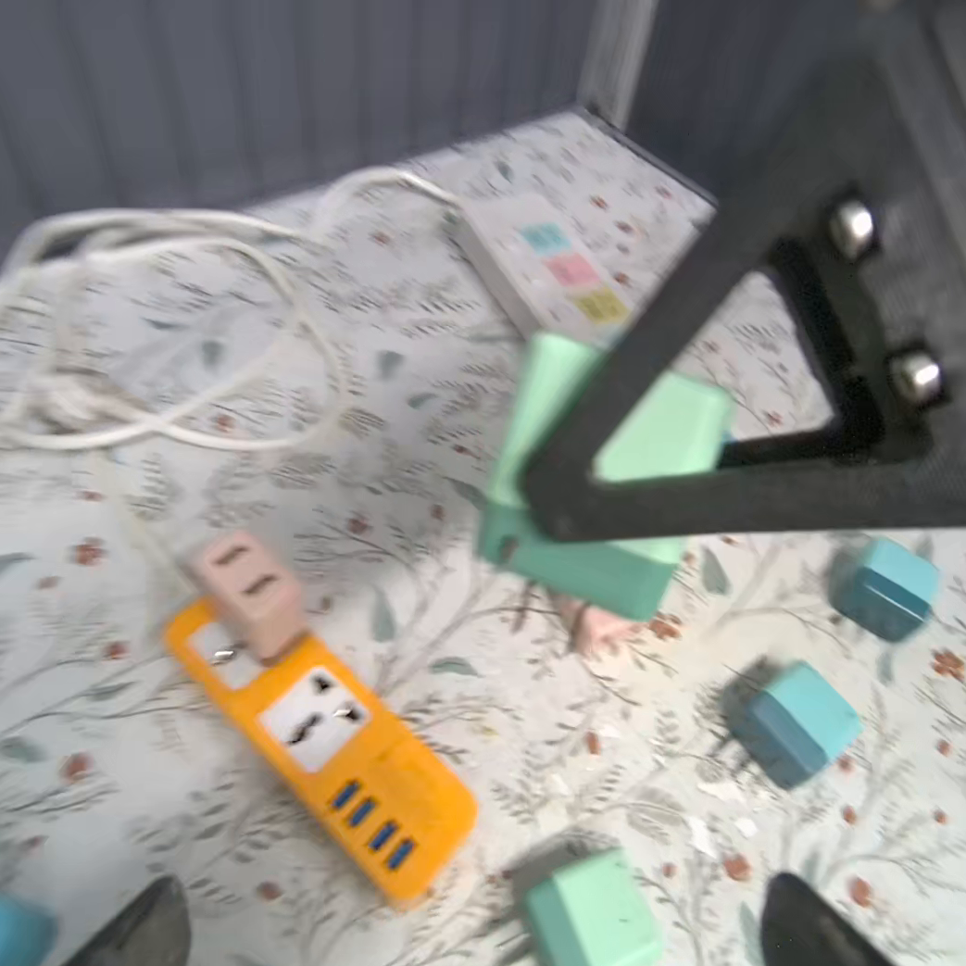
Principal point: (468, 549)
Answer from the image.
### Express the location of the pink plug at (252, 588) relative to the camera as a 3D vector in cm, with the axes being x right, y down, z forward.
-8.8, 1.2, 24.9

